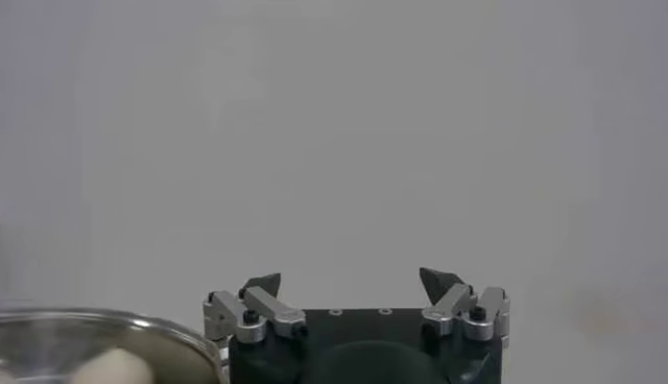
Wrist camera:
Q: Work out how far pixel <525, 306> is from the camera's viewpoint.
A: About 0.481 meters.
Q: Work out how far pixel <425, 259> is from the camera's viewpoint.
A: About 0.513 meters.
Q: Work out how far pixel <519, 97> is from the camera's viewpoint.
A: About 0.505 meters.
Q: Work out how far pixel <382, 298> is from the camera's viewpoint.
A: About 0.510 meters.
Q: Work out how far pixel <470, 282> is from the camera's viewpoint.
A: About 0.500 meters.
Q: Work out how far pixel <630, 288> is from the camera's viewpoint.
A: About 0.455 meters.
